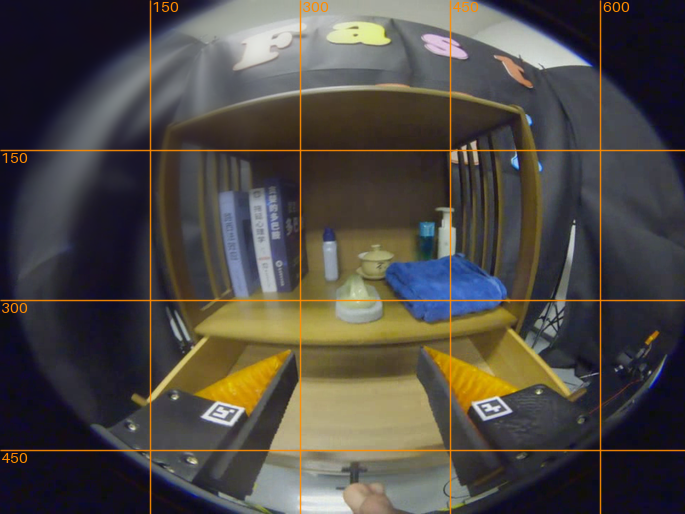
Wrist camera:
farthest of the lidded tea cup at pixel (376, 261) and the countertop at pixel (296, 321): The lidded tea cup.
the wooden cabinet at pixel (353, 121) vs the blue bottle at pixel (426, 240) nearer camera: The wooden cabinet.
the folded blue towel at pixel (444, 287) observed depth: 13 inches.
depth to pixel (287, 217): 19 inches.
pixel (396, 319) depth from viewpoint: 13 inches.
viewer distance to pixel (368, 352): 17 inches.
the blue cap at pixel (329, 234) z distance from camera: 21 inches.
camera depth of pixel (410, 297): 14 inches.
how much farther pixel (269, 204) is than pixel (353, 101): 7 inches.
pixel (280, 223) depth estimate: 18 inches.
